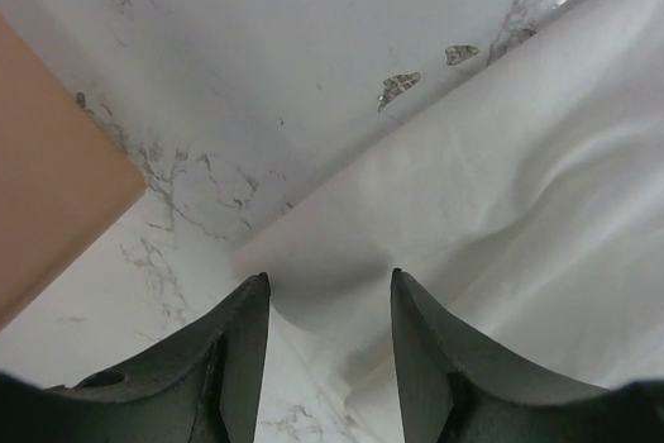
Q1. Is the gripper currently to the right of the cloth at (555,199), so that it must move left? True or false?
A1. false

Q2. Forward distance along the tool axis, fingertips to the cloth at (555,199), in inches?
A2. 0.7

